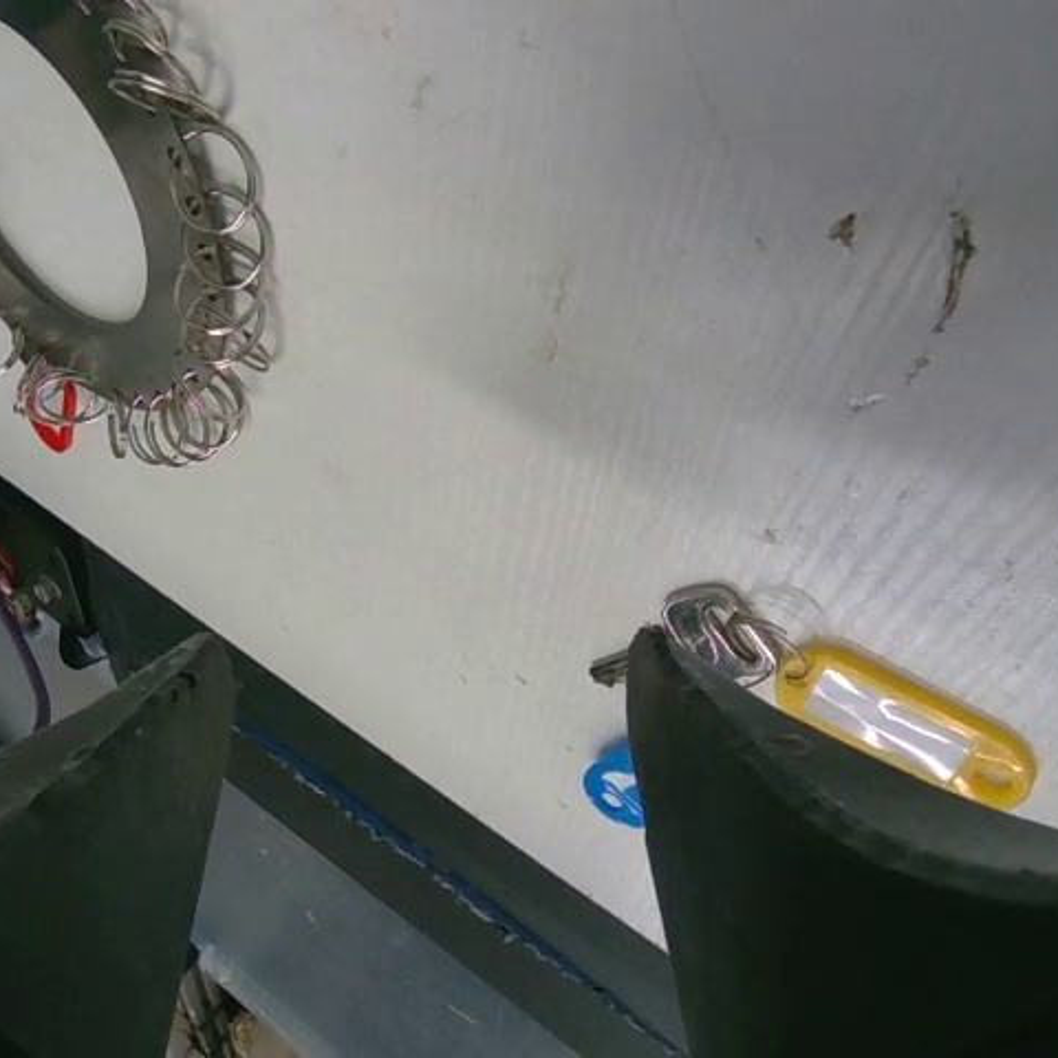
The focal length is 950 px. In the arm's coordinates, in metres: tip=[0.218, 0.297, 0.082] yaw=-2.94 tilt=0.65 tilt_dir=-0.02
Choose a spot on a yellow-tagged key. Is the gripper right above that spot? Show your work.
Yellow-tagged key: at (924, 732)
Going straight down, the gripper lands at: (612, 435)
Offset right in the picture ≈ 0.074 m
Offset up in the picture ≈ -0.038 m
Picture right, in the arm's axes = (cos(yaw), sin(yaw)) = (cos(-2.94), sin(-2.94)) = (-0.980, -0.200)
Picture up, in the arm's axes = (-sin(yaw), cos(yaw)) = (0.200, -0.980)
Move = offset right × picture right + offset up × picture up = 0.074 × (-0.980, -0.200) + (-0.038) × (0.200, -0.980) = (-0.080, 0.022) m
Target = tip + move = (0.218, 0.297) + (-0.080, 0.022) = (0.138, 0.319) m
Length of the move = √((-0.080)² + 0.022²) = 0.083 m
Lined up (within 0.02 m)? 0.083 ≥ 0.02, so no
